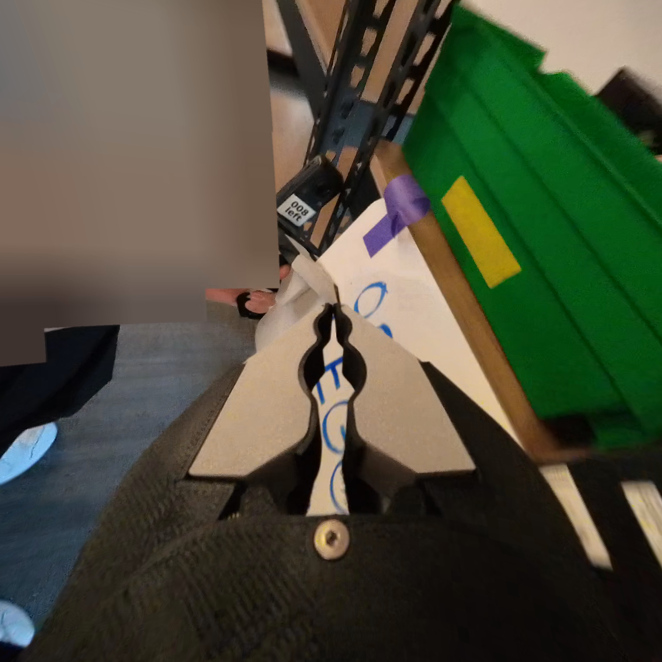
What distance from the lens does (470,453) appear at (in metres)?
0.07

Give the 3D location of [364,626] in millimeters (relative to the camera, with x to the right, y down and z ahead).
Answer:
(5, 41, 41)

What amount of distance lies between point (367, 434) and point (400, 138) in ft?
1.40

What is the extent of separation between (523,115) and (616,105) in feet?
0.61

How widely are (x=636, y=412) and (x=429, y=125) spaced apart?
249 mm

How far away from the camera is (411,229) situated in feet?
0.77

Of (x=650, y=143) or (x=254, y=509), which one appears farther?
(x=650, y=143)

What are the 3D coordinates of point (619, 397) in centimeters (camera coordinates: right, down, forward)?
(14.2, 3.3, 14.2)

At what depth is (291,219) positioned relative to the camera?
14.47 inches

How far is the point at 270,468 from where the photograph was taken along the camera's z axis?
0.07 m

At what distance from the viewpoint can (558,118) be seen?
6.29 inches

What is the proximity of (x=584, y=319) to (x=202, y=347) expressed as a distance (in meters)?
0.82

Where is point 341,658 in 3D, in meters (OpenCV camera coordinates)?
(0.001, 0.043, 0.038)

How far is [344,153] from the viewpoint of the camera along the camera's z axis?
0.39 m

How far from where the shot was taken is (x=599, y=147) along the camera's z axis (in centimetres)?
21.9

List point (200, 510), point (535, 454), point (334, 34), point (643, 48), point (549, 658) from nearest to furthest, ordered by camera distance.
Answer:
1. point (549, 658)
2. point (200, 510)
3. point (535, 454)
4. point (334, 34)
5. point (643, 48)

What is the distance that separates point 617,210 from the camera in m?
0.14

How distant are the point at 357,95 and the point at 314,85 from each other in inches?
3.43

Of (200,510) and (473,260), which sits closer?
(200,510)

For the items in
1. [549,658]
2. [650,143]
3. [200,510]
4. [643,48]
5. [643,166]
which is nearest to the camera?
[549,658]

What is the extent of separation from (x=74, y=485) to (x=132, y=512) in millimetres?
775

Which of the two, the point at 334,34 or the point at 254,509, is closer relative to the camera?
the point at 254,509

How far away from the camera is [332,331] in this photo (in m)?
0.25
